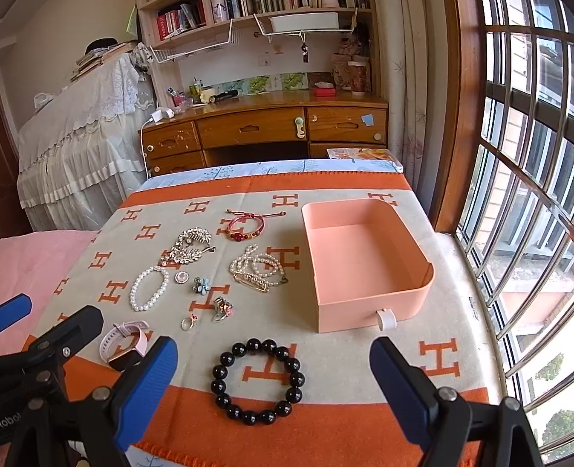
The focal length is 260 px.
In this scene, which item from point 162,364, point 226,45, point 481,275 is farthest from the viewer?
point 226,45

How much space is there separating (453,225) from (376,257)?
75.7 cm

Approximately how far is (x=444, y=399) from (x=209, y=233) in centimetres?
39.7

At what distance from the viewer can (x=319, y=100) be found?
0.987m

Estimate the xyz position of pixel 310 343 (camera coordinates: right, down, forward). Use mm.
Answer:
(24, 109, 243)

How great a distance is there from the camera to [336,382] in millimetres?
207

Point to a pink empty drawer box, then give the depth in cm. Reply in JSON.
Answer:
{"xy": [361, 258], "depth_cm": 33.0}

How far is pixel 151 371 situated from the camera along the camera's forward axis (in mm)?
77

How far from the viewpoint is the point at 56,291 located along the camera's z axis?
339 millimetres

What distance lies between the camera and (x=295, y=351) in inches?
9.35

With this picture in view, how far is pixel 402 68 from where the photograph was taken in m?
0.783

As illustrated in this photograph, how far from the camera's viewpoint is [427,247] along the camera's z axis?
33.4 cm

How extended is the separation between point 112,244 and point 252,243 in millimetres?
293

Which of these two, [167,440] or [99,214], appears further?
[99,214]

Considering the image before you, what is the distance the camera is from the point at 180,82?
1.380 m

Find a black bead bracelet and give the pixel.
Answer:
(258,382)

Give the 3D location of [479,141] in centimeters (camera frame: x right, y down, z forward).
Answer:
(61.9, -31.7, 63.5)

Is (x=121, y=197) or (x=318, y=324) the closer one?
(x=318, y=324)

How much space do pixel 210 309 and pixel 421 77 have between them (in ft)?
3.356
